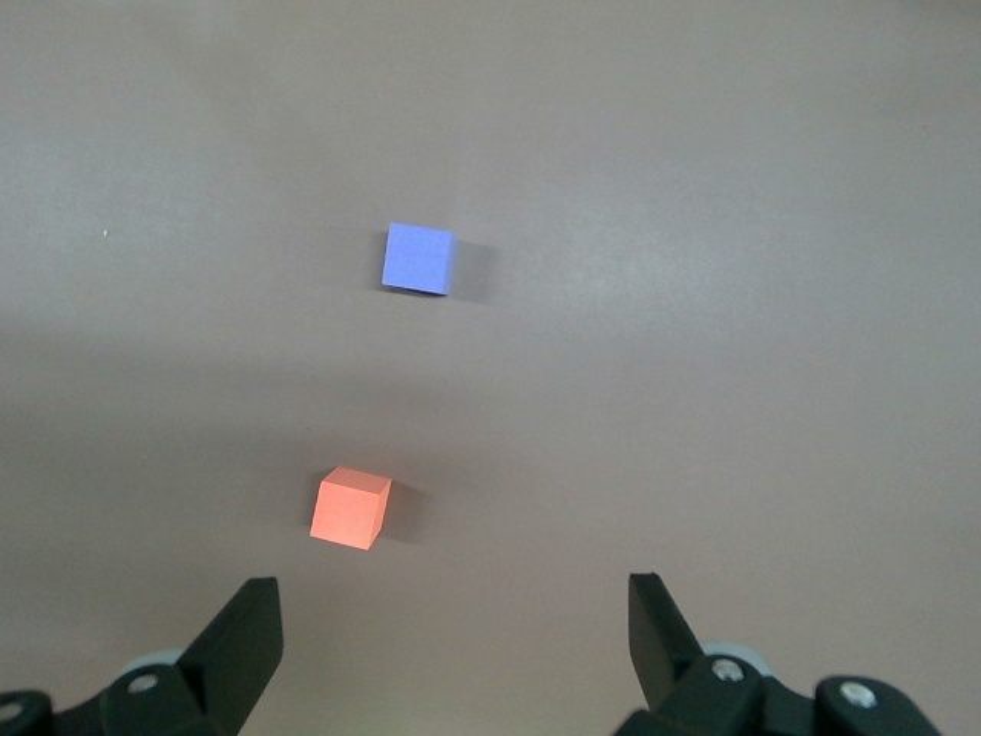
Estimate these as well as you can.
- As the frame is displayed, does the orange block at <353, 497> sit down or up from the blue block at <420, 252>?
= down
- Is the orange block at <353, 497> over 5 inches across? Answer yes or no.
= no
